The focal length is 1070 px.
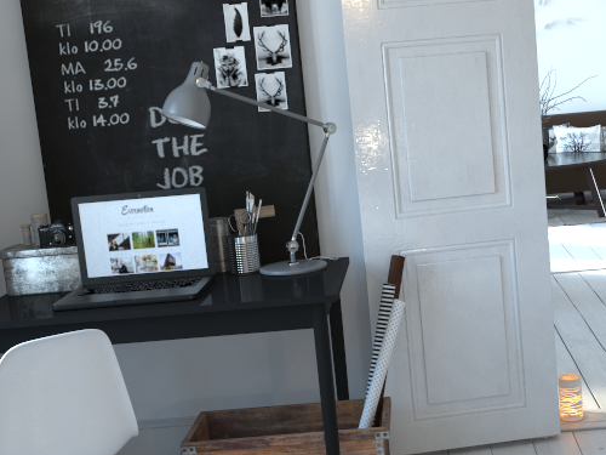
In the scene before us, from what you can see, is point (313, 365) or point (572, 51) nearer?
point (313, 365)

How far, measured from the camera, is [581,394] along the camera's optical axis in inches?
159

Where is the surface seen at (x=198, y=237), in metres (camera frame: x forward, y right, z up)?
(3.59, -0.34, -0.03)

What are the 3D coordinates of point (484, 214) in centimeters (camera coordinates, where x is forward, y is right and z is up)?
(376, 64, 5)

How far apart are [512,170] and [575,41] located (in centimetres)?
725

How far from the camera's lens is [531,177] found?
375 centimetres

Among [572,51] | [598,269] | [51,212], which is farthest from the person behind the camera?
[572,51]

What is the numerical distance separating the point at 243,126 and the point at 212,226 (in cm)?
38

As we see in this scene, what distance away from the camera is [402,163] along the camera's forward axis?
12.2 feet

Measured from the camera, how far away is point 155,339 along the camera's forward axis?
330 centimetres

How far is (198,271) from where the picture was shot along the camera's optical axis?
11.8 feet

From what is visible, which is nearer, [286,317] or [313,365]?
[286,317]

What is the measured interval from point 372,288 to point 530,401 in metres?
0.72

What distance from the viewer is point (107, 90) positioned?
12.7ft

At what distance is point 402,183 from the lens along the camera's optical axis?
3.73 m

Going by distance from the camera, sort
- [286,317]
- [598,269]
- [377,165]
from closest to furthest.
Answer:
[286,317] < [377,165] < [598,269]

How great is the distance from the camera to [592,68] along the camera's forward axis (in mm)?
10538

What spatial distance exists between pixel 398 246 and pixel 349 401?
56 cm

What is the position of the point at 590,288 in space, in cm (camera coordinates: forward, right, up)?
(636, 174, -37)

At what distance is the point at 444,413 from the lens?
385 centimetres

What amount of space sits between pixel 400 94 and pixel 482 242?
598mm

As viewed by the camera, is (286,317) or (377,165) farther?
(377,165)

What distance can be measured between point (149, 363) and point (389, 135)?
125 cm
